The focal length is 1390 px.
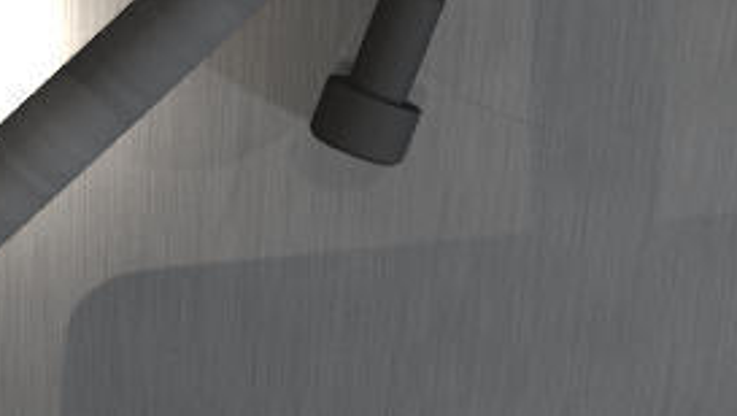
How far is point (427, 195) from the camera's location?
7.29 inches

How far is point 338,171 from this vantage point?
0.183 metres

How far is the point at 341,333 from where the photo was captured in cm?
18.9

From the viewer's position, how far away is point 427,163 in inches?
7.24

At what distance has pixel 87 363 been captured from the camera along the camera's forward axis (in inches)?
7.32

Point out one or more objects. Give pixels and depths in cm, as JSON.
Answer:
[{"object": "pen", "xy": [39, 149], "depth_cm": 16.8}, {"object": "bolt", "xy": [406, 17], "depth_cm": 16.9}]

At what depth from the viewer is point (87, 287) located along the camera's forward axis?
18.3cm

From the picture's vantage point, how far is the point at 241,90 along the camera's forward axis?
0.179 metres
